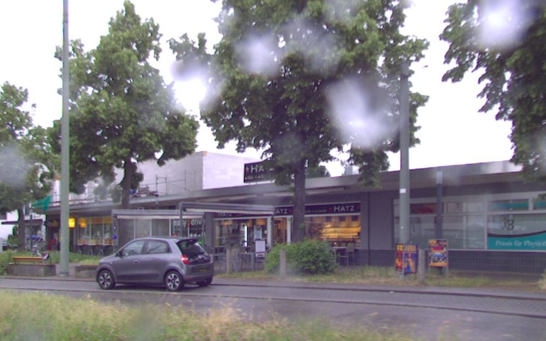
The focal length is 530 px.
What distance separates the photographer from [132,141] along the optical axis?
2731cm

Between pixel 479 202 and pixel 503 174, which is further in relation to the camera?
pixel 479 202

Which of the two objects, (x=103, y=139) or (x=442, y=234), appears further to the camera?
(x=103, y=139)

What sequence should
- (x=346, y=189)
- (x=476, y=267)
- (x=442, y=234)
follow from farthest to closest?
(x=346, y=189), (x=476, y=267), (x=442, y=234)

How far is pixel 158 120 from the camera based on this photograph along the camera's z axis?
25483 millimetres

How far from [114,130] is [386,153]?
43.5 feet

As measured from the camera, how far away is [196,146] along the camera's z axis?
26633 millimetres

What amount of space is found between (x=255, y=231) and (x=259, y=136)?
15949mm

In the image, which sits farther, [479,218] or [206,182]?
[206,182]

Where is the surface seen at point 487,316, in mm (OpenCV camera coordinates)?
(3999, 2634, 9653)

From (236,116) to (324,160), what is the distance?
4.85 metres

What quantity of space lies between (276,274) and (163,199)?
15.6 metres

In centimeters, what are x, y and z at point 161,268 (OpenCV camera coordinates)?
(-313, 270, 1493)

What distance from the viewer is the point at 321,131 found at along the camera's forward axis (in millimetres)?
18967

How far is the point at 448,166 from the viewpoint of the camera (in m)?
19.7

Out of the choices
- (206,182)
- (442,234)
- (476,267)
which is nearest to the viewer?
(442,234)

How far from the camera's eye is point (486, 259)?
19783 millimetres

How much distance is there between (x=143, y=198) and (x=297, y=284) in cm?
2104

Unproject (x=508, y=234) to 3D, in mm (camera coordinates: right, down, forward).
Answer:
(8768, 2303, 19554)

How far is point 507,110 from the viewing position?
46.1ft

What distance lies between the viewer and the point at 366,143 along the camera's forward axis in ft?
54.4

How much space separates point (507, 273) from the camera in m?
18.5

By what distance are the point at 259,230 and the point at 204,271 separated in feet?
42.9
